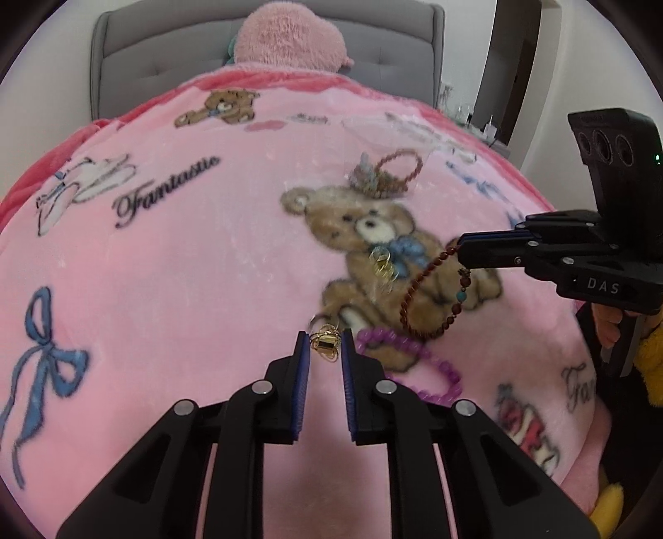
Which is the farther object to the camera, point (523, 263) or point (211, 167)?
point (211, 167)

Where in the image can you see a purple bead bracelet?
(414, 365)

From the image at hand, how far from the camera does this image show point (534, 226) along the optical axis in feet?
0.420

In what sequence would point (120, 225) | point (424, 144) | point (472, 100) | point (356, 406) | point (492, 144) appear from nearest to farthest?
point (356, 406) → point (120, 225) → point (424, 144) → point (492, 144) → point (472, 100)

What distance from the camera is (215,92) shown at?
471mm

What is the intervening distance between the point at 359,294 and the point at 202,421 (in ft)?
0.475

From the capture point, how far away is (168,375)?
0.423 feet

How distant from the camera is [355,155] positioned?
0.359m

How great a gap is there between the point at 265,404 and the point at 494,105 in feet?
14.660

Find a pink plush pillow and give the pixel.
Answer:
(289, 37)

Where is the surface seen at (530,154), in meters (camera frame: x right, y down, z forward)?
(1.796, -1.109, 1.521)

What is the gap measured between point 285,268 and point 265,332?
0.058 meters

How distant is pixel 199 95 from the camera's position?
0.453 meters

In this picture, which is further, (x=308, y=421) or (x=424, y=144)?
(x=424, y=144)

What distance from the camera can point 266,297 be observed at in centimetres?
18.0

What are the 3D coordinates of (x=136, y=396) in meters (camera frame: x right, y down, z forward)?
(-0.120, 0.074, 0.113)

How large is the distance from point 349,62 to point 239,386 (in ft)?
3.443

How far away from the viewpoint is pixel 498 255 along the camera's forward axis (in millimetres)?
125

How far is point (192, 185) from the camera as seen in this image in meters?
0.259
